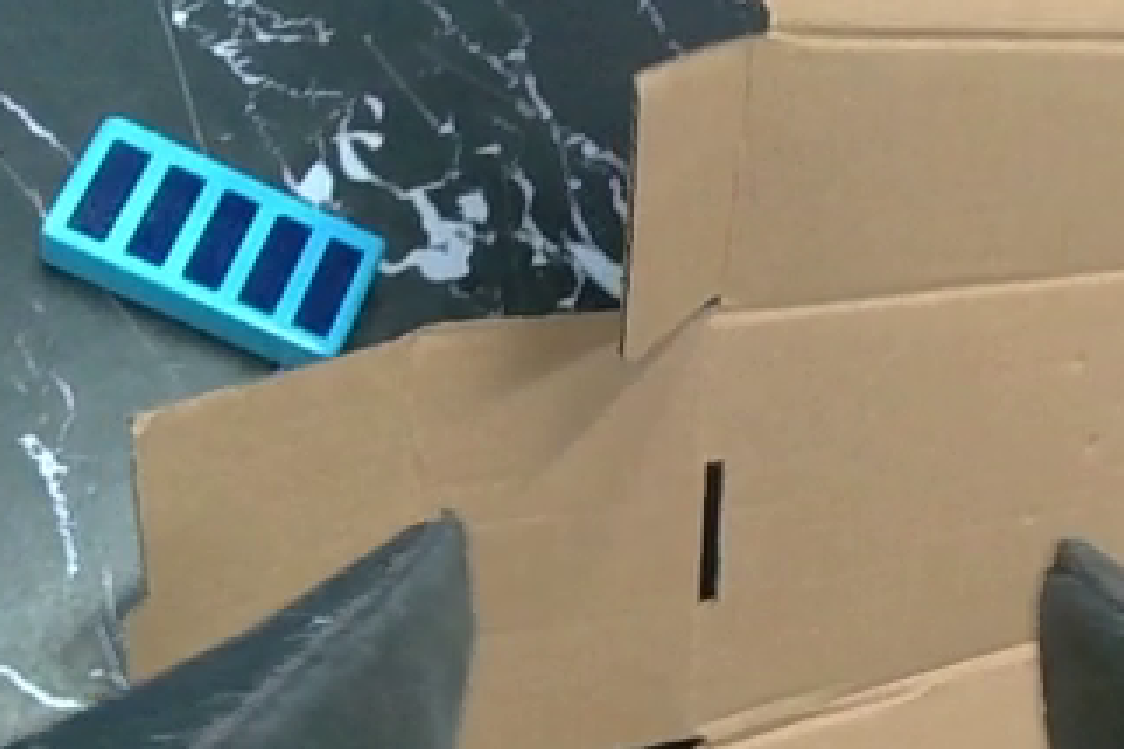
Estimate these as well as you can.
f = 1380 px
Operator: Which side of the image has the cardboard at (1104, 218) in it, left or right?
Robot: Right
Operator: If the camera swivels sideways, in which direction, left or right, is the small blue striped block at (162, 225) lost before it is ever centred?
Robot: Right
